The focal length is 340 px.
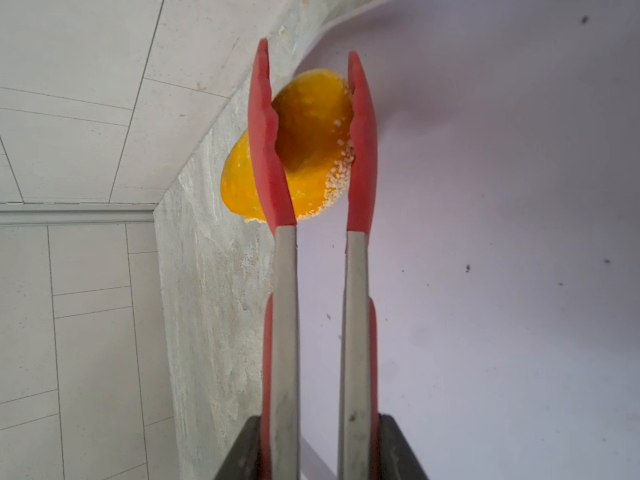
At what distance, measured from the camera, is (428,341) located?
0.156m

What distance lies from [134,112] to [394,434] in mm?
410

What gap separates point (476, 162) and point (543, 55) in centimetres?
3.8

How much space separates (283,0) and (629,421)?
0.998ft

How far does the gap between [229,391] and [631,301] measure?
36.4 centimetres

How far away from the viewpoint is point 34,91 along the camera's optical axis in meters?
0.322

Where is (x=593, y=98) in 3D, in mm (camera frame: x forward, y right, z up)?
(104, 84, 41)

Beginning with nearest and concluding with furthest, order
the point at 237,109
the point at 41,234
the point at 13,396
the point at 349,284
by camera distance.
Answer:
the point at 349,284 → the point at 237,109 → the point at 13,396 → the point at 41,234

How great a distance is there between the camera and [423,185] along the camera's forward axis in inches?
6.09

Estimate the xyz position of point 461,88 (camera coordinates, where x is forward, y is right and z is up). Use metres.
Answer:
(0.138, 0.057, 0.058)

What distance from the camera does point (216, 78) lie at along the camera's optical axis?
344 millimetres

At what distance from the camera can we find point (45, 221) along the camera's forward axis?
1.934 feet

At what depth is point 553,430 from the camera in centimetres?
11.7

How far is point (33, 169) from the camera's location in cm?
46.3

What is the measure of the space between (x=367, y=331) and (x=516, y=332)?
0.251 ft

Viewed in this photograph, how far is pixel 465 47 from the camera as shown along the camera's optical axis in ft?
0.444

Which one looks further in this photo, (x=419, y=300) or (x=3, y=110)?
(x=3, y=110)

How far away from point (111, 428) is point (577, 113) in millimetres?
759

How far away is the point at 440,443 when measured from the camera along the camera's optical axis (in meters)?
0.153

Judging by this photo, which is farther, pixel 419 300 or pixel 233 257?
pixel 233 257

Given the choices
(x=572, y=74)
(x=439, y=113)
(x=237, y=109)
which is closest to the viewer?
(x=572, y=74)

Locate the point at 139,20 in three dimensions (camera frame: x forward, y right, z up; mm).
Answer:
(263, -140, 160)
